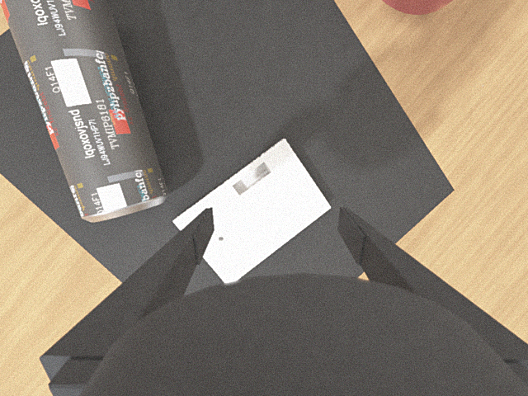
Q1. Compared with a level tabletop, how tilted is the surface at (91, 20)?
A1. about 50°

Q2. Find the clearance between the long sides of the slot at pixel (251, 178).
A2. about 10 millimeters

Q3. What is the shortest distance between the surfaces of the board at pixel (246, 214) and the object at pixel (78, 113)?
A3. about 16 millimeters

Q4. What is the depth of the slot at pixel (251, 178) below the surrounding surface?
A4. about 10 millimeters

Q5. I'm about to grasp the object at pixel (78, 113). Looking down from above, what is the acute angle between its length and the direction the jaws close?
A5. about 76°

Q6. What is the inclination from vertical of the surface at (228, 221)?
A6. about 90°

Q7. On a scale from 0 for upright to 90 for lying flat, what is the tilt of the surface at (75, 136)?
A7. about 82°

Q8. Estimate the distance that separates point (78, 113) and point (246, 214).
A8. about 121 millimeters

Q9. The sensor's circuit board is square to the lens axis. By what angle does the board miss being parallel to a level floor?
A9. about 12°

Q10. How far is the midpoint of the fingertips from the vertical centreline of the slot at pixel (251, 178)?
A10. about 24 millimeters

